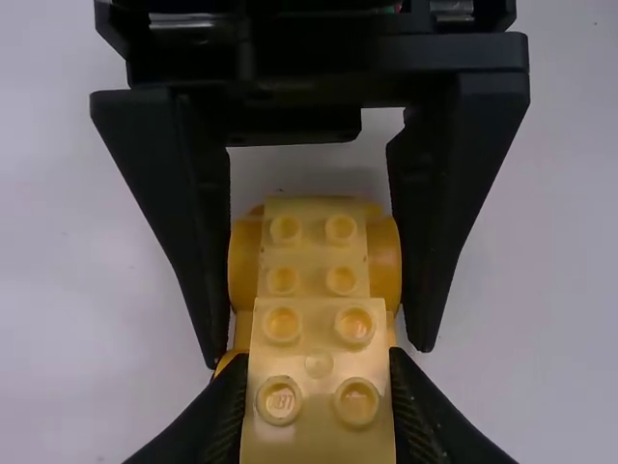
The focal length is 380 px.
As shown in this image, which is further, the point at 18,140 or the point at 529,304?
the point at 18,140

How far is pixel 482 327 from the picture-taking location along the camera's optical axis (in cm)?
13.9

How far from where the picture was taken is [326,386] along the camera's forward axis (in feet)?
0.295

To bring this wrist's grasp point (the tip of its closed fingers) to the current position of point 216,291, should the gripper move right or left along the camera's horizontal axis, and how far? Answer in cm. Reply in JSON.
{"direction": "left", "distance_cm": 3.0}

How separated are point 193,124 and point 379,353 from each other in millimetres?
74

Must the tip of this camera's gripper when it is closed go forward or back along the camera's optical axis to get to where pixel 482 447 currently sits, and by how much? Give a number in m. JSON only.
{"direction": "back", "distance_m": 0.041}

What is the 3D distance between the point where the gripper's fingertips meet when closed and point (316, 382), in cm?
0.5

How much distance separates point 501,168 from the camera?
173 mm

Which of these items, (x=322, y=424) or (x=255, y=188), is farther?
(x=255, y=188)

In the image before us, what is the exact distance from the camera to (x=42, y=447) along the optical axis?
122mm

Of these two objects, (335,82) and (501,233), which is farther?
(501,233)

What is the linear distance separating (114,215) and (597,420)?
19.9cm

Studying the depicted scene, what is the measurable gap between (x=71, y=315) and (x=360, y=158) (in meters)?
0.137

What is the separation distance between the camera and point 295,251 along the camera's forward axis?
111 mm

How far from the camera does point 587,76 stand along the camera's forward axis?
202mm

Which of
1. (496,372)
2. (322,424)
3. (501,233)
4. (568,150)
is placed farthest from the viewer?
(568,150)

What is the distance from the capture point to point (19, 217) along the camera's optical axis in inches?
6.46

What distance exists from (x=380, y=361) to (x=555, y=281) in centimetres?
9.6

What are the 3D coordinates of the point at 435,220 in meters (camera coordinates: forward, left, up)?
(0.101, -0.032, 0.004)

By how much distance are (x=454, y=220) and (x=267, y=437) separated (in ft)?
0.232

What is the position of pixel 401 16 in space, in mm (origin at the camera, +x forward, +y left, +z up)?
(85, -19, 50)

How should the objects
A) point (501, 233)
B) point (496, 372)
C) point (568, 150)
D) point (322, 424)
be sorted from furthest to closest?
point (568, 150) > point (501, 233) > point (496, 372) > point (322, 424)

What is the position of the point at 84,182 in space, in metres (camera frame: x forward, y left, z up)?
(0.173, 0.108, 0.025)

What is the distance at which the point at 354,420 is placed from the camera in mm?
87

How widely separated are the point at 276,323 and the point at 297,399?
0.063 ft

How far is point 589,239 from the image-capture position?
15.5 cm

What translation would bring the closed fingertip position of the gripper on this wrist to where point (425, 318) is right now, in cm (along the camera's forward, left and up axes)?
(1.8, -3.2, 1.0)
